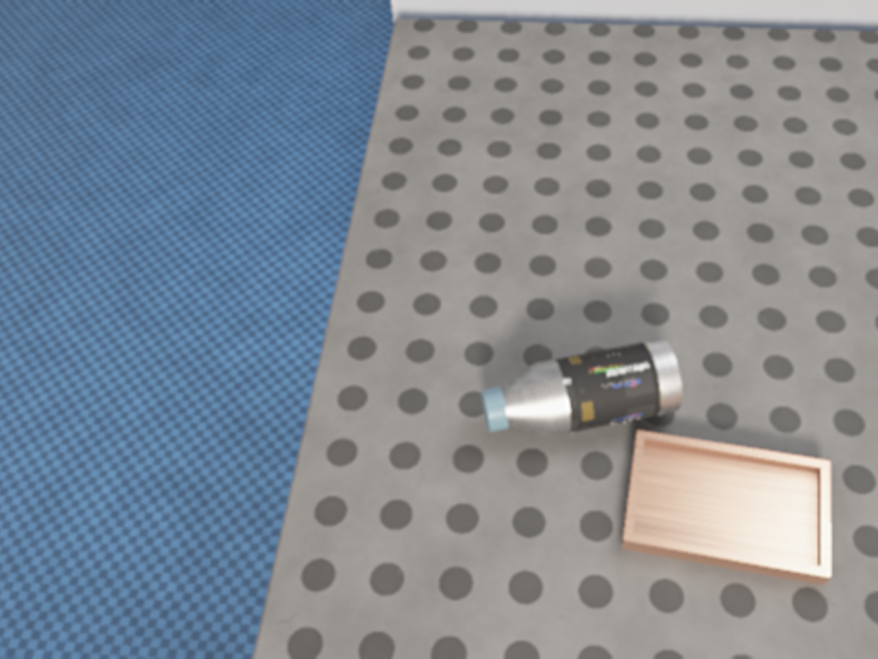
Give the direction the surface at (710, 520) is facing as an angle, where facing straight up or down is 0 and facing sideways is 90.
0°
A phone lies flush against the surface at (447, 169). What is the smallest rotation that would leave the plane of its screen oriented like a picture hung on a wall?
90°
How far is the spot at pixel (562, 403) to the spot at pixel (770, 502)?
15.8 cm
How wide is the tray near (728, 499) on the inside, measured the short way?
7.3 cm
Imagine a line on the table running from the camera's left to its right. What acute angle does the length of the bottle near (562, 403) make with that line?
10°
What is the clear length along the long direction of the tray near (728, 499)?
12.1 cm
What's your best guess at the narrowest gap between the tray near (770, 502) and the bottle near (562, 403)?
0.8 cm
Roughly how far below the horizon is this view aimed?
54°
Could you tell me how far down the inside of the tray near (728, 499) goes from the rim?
0.9 cm
